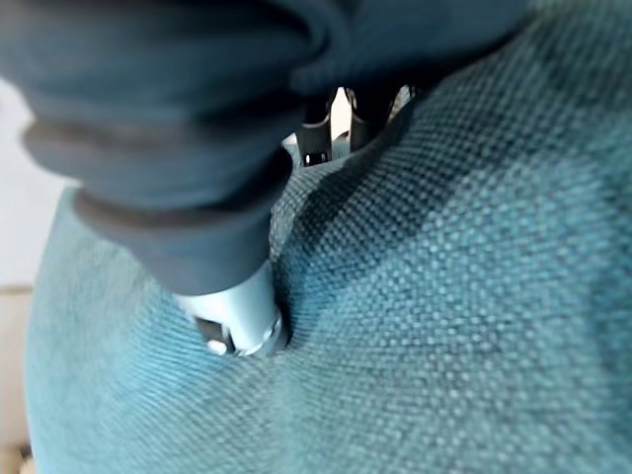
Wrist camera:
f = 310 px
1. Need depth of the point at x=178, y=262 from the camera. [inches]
about 2.6 in
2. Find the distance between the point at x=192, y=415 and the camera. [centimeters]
about 10.6 cm
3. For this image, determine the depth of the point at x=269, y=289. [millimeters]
about 84 mm
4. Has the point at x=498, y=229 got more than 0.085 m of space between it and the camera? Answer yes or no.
no
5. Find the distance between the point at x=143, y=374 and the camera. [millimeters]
about 116 mm
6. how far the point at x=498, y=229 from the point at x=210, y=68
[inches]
about 2.4 in
